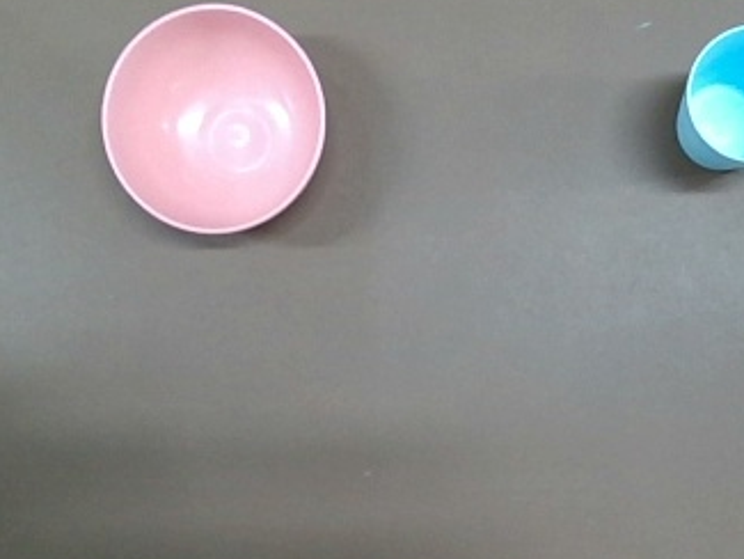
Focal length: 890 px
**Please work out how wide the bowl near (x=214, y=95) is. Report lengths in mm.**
~132 millimeters

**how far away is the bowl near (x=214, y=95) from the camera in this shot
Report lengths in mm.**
~560 millimeters

